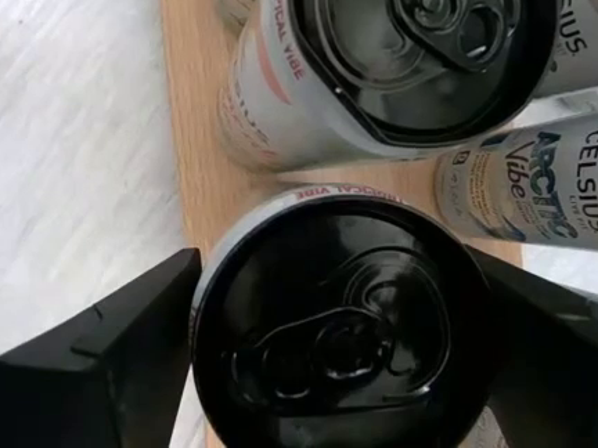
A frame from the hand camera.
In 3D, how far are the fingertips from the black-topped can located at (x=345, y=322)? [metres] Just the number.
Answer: 0.027
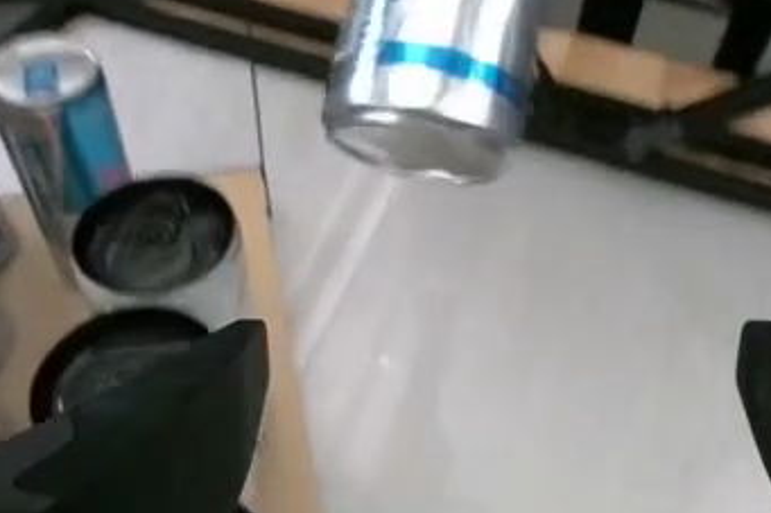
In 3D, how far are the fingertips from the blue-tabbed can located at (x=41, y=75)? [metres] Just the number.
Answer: 0.299
